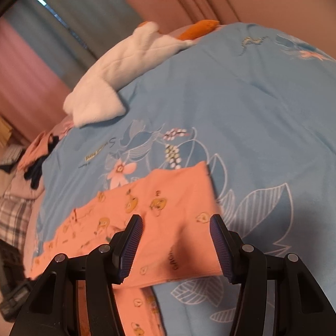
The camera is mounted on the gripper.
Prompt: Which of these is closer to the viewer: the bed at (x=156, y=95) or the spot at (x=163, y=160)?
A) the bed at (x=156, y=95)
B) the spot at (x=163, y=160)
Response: B)

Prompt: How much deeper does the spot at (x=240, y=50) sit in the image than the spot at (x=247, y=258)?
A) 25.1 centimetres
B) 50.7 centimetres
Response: A)

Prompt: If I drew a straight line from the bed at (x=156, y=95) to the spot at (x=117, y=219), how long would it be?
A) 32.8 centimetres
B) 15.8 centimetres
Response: A)

